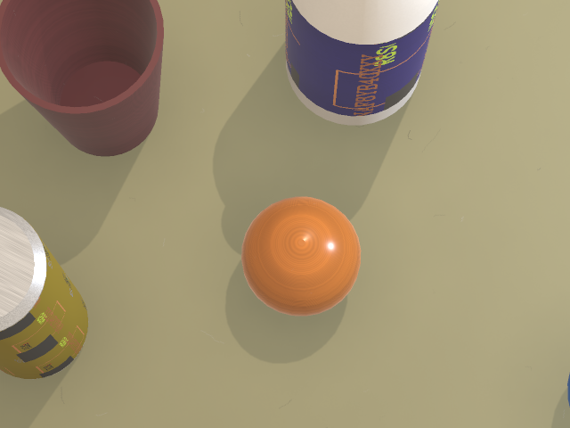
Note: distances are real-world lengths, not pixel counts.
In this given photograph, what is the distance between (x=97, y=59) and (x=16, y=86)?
0.108m

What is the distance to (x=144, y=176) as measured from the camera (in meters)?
0.727

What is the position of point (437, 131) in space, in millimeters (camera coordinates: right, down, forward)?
(76, -41, 732)

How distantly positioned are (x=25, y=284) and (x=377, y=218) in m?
0.208

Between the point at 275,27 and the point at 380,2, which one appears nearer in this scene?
the point at 380,2

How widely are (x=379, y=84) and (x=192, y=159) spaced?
0.109 metres

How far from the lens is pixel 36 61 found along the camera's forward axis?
0.690 metres

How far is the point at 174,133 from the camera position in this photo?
2.403 feet

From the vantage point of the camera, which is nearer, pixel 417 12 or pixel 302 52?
pixel 417 12

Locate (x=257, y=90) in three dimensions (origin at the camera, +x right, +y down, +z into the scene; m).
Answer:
(-0.014, -0.062, 0.738)

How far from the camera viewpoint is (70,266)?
2.348ft

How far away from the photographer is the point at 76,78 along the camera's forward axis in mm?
735

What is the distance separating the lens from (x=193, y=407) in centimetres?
69.9

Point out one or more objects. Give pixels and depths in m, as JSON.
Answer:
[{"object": "cup", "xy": [86, 67], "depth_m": 0.737}]

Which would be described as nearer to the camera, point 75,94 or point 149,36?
point 149,36

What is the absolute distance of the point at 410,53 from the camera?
25.78 inches

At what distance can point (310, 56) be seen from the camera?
0.663 m

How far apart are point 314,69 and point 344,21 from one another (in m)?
0.072
